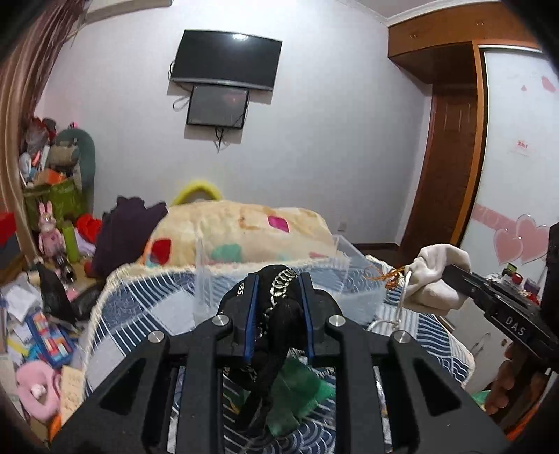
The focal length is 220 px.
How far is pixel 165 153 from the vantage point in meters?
1.298

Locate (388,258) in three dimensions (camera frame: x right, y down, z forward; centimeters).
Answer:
(117.7, 35.0, 210.8)

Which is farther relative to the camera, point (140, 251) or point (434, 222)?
point (434, 222)

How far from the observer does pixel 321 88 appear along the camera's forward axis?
4.647 ft

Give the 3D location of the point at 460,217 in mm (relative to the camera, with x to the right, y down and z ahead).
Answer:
(1137, -57, 1000)

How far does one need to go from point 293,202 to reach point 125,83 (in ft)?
5.403

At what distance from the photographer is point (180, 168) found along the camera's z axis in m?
1.373

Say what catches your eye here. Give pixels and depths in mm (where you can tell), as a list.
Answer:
- silver chain (282,285)
- clear plastic bin (362,298)
- green cloth (297,394): 137 mm
- folded cream blanket (244,230): 735 mm

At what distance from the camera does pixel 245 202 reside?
1.619 m

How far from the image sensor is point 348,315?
25.6cm

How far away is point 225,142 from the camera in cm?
140.1

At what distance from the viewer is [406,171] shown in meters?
1.971

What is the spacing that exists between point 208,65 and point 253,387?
62.78 inches

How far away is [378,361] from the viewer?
64 mm

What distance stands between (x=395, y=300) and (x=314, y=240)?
0.550 meters

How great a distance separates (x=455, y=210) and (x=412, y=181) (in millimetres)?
652

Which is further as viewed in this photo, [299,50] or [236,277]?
[299,50]
